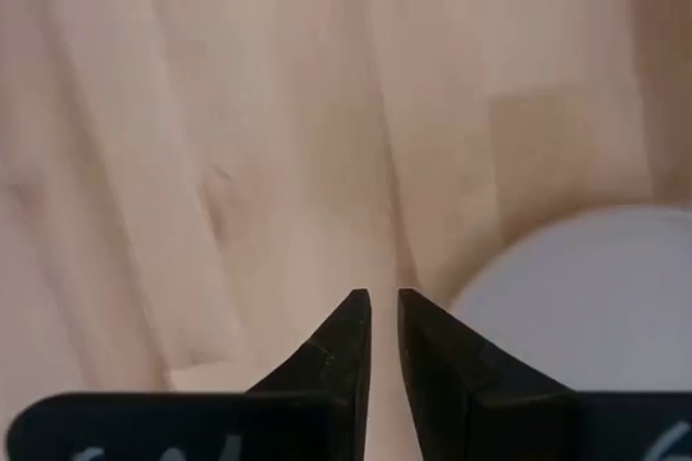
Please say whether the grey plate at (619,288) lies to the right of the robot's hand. yes
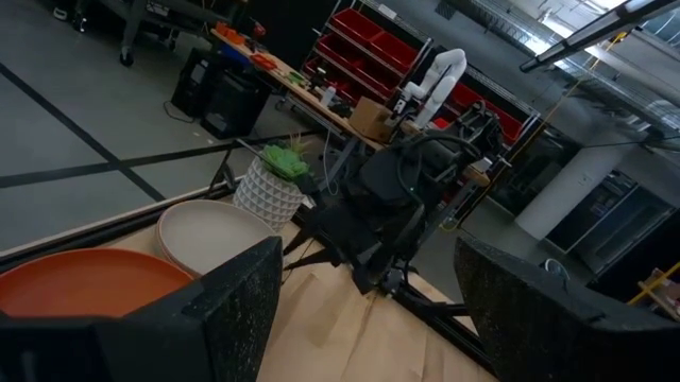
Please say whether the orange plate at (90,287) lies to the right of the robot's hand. no
